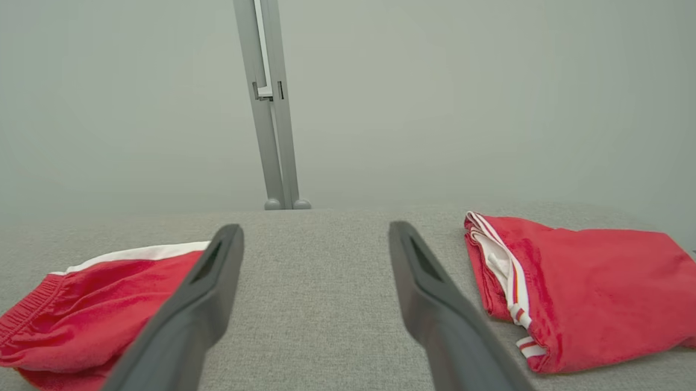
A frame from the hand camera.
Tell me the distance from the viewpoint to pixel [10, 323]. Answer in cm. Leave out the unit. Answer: 24.0
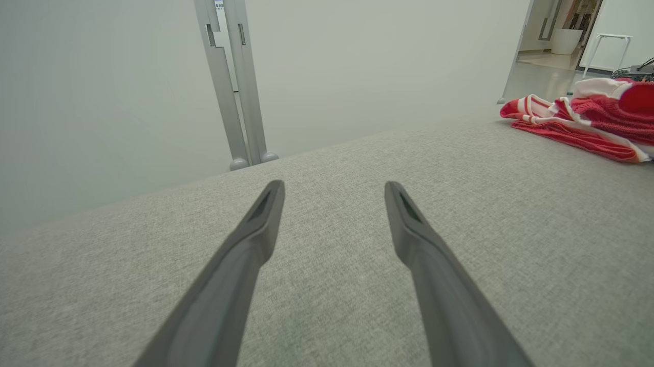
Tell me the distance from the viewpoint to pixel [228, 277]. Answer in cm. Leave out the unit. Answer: 6.5
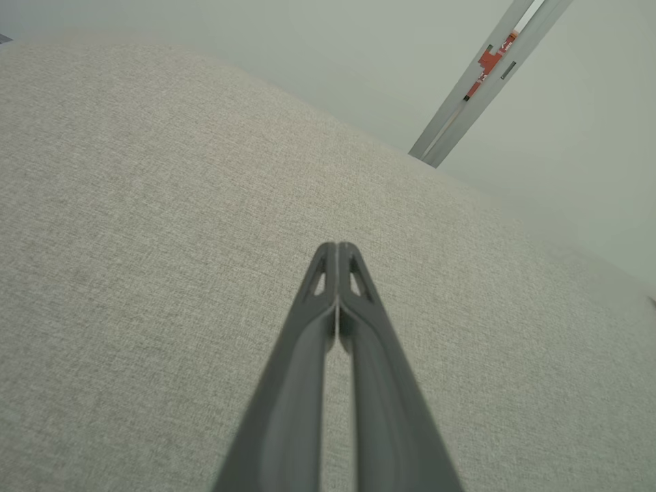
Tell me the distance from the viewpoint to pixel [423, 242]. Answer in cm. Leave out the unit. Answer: 30.2
